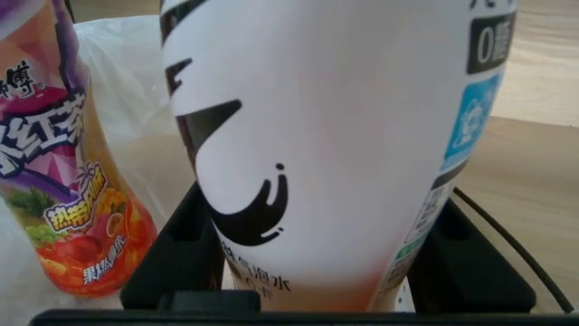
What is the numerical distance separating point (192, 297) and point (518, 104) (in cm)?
43.1

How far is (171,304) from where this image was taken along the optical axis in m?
0.063

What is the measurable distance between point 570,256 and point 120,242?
0.321 meters

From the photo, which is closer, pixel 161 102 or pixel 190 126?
pixel 190 126

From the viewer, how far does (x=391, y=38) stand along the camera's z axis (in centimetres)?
4.4

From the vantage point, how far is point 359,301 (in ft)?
0.251

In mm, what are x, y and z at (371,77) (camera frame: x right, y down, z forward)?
(13, -14, 47)

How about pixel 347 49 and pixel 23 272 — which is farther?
pixel 23 272

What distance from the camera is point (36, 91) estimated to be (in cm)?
12.1

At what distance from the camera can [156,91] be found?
0.229 m

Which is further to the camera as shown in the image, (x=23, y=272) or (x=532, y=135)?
(x=532, y=135)

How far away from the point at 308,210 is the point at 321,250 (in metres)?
0.012

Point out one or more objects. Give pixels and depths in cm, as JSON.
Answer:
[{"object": "bottle", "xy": [327, 136], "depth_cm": 5.2}]

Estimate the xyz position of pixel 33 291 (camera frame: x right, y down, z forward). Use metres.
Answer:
(-0.165, 0.083, 0.190)

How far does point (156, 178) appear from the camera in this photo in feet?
0.831

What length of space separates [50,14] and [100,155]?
0.236ft

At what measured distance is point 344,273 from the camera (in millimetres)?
69

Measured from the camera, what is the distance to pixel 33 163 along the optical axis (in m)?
0.134
